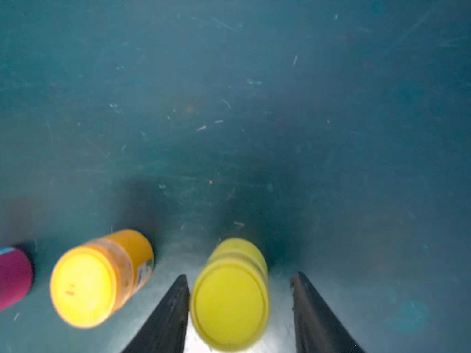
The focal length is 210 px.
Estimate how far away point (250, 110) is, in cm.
12.2
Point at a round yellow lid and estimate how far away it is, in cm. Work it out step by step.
Pixel: (84, 276)
Edge pixels: (50, 287), (116, 287)
Apparent size = 116 - 50 = 66 px
True size: about 3.0 cm
Depth = focal length * true size / apparent size = 210 * 3.0 / 66 = 9.5 cm
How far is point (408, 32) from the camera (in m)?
0.12
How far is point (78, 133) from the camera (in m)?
0.13
